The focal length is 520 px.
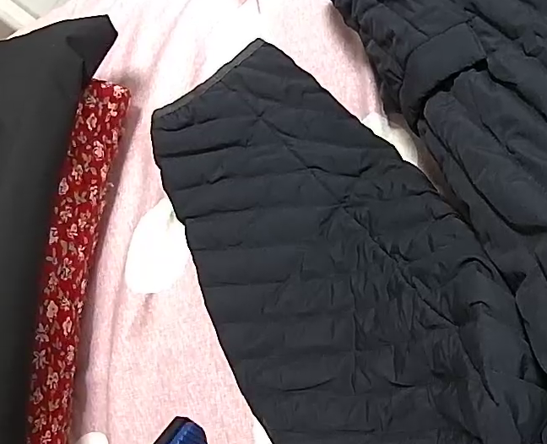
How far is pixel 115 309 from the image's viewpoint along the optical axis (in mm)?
385

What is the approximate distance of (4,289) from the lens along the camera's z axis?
30.3 cm

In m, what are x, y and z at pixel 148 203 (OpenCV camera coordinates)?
(-0.098, -0.015, 0.396)

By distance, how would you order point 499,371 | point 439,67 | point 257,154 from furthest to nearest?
point 257,154 → point 439,67 → point 499,371

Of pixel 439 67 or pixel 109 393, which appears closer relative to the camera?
pixel 439 67

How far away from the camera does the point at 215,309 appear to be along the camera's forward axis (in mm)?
336

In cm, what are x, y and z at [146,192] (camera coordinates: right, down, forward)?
(-10.1, -2.4, 40.0)

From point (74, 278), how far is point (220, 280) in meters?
0.122

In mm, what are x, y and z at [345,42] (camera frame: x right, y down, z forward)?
(47, -130, 358)

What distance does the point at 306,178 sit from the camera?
1.081 feet

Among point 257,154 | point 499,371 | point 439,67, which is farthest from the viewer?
point 257,154

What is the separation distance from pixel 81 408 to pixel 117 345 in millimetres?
68

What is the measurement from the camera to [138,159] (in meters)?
0.412

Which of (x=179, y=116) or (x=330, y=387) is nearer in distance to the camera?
(x=330, y=387)

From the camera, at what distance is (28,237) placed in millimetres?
316

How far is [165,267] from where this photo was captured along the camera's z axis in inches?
14.60

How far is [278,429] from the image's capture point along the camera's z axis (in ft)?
0.955

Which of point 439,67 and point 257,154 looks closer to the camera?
point 439,67

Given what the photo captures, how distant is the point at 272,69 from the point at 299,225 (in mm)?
116

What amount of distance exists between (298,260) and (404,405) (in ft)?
0.378

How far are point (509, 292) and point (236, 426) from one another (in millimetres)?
202

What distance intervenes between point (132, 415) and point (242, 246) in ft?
0.495

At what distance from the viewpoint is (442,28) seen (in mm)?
252
